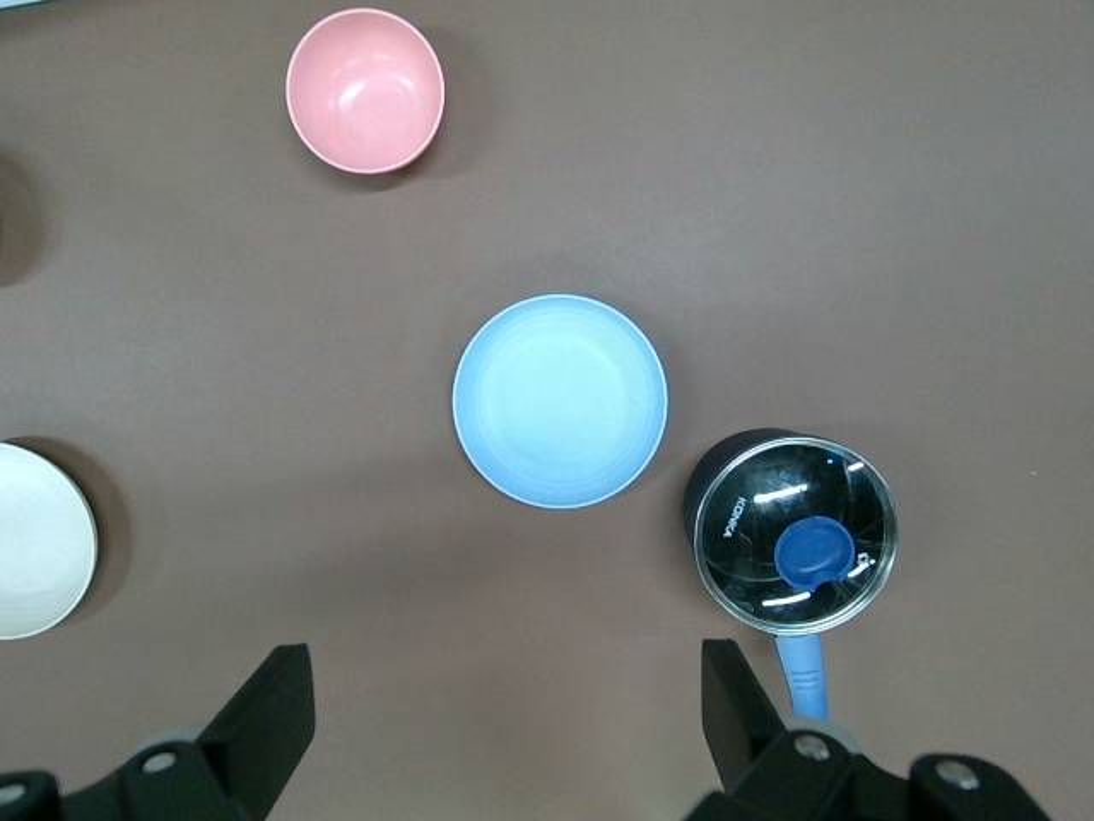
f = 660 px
For the blue plate located at 559,392, the width is 20.0 cm.
The pink plate located at 366,81 sits 59.8 cm from the camera.
From the viewpoint of this photo, the blue plate located at 559,392 is 63.5 cm away.
